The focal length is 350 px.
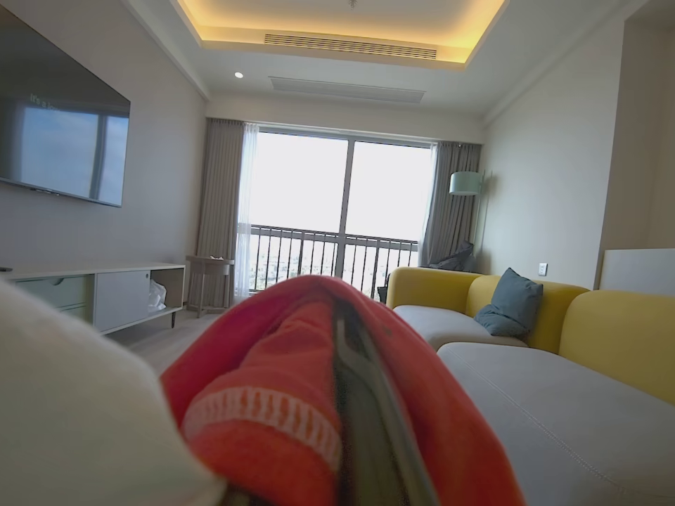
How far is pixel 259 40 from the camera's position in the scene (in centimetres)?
289.7

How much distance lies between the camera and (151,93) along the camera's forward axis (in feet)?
8.632

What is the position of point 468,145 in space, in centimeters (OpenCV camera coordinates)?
(133.5, -109.7, 357.7)

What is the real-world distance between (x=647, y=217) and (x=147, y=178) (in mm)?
3187

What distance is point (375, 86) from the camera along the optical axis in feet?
10.723

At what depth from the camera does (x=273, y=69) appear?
3.218 m

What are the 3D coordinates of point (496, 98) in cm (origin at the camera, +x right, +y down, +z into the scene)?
(143.7, -139.3, 316.4)

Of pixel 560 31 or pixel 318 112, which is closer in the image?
pixel 560 31

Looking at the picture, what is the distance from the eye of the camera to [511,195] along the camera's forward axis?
2.810m

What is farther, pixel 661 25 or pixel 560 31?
pixel 560 31

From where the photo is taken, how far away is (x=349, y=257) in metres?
3.783

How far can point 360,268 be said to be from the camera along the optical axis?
3775 millimetres

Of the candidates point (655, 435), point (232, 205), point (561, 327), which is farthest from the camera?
point (232, 205)

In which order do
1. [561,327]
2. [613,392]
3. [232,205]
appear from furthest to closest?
[232,205] > [561,327] > [613,392]

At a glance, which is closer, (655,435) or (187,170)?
(655,435)

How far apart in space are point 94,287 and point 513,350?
1.969 metres

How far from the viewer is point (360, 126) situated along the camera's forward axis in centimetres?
358.9

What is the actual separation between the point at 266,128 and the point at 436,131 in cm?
181.7

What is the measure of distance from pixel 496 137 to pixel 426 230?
1.068m

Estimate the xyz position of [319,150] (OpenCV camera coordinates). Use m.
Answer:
(-0.198, -1.120, 3.825)

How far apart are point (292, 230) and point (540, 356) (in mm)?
2796

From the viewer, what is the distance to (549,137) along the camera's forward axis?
94.68 inches

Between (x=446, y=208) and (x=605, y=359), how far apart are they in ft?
7.786
